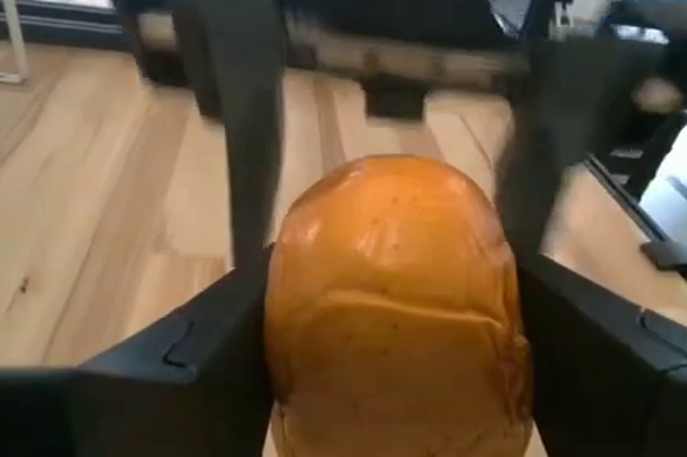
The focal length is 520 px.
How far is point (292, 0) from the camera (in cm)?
15.6
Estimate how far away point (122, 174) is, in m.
0.36
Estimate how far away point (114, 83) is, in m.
0.47
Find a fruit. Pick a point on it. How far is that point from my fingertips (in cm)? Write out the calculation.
Where the fingertips would meet: at (402, 267), depth ≈ 11.0 cm
Fruit: at (399, 356), depth ≈ 7.6 cm
Forward = object depth - fingertip depth = 7.6 - 11.0 = -3.4 cm
Right of the fingertips ≈ -0.3 cm
Down from the fingertips ≈ 0.7 cm
Distance = √(forward² + right² + down²) = √((-3.4)² + (-0.3)² + 0.7²) = 3.5 cm
